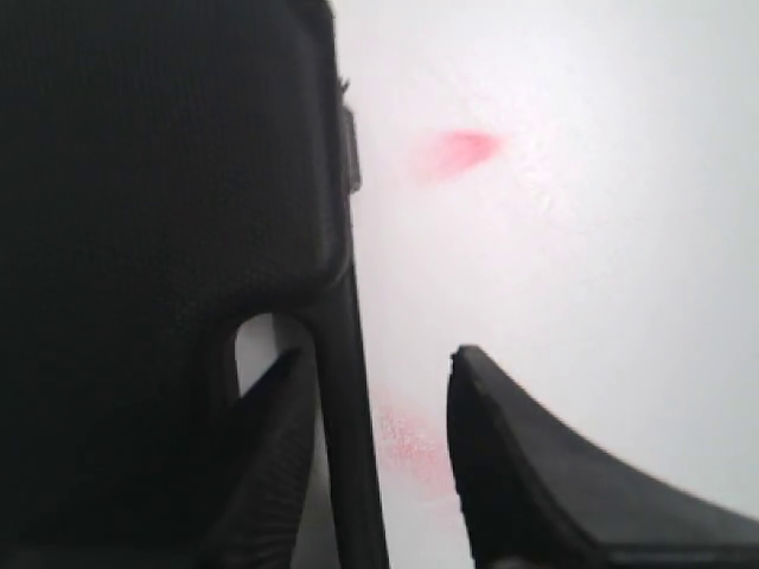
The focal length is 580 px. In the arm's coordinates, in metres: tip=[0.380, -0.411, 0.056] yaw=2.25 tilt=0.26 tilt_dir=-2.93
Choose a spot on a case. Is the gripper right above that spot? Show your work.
Case: pixel (154, 212)
Where the gripper would land: (367, 359)
Error right in the image ≈ -0.049 m
Error up in the image ≈ 0.040 m
Image right, in the arm's axes = (cos(yaw), sin(yaw)) = (cos(2.25), sin(2.25)) = (-0.628, 0.778)
Image up, in the arm's axes = (-sin(yaw), cos(yaw)) = (-0.778, -0.628)
Move = error right × image right + error up × image up = -0.049 × (-0.628, 0.778) + 0.040 × (-0.778, -0.628) = (0.000, -0.063) m
Goal = tip + move = (0.380, -0.411) + (0.000, -0.063) = (0.380, -0.474) m
Distance to move = √(0.000² + (-0.063)²) = 0.063 m
Lined up (within 0.02 m)? 0.063 ≥ 0.02, so no
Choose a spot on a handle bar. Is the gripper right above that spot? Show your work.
Handle bar: pixel (354, 427)
Where the gripper would land: (367, 359)
Error right in the image ≈ -0.004 m
Error up in the image ≈ -0.017 m
Image right, in the arm's axes = (cos(yaw), sin(yaw)) = (cos(2.25), sin(2.25)) = (-0.628, 0.778)
Image up, in the arm's axes = (-sin(yaw), cos(yaw)) = (-0.778, -0.628)
Move = error right × image right + error up × image up = -0.004 × (-0.628, 0.778) + (-0.017) × (-0.778, -0.628) = (0.016, 0.008) m
Goal = tip + move = (0.380, -0.411) + (0.016, 0.008) = (0.396, -0.403) m
Distance to move = √(0.016² + 0.008²) = 0.018 m
Lined up (within 0.02 m)? 0.018 < 0.02, so yes
